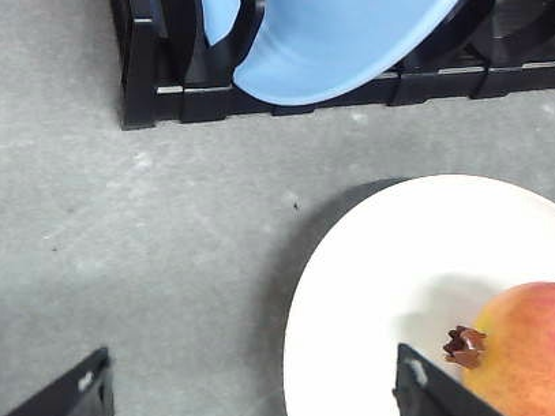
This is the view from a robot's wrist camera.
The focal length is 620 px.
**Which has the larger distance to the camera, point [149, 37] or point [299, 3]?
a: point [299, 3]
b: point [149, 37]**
a

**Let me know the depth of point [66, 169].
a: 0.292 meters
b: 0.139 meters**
a

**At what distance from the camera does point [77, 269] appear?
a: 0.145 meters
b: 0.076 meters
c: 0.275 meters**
c

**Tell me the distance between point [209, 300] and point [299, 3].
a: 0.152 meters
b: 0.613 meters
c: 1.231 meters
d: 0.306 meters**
a

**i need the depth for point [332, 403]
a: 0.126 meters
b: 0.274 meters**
b

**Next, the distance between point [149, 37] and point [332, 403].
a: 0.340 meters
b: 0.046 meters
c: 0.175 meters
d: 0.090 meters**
c

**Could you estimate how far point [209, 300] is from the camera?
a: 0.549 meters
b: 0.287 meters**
b

